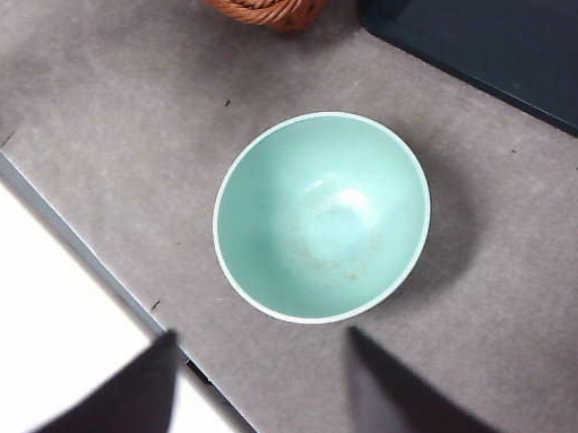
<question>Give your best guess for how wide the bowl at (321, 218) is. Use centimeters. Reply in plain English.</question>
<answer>A grasp on the bowl at (321, 218) requires a jaw opening of about 12 cm.</answer>
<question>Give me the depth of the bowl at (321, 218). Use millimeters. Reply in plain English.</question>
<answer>From where the picture was taken, the bowl at (321, 218) is about 331 mm away.</answer>
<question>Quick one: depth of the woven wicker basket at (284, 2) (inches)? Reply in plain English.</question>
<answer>From the viewpoint of this photo, the woven wicker basket at (284, 2) is 12 in away.</answer>
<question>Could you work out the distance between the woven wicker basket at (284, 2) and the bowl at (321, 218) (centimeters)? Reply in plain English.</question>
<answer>A straight line from the woven wicker basket at (284, 2) to the bowl at (321, 218) would be 14 cm long.</answer>
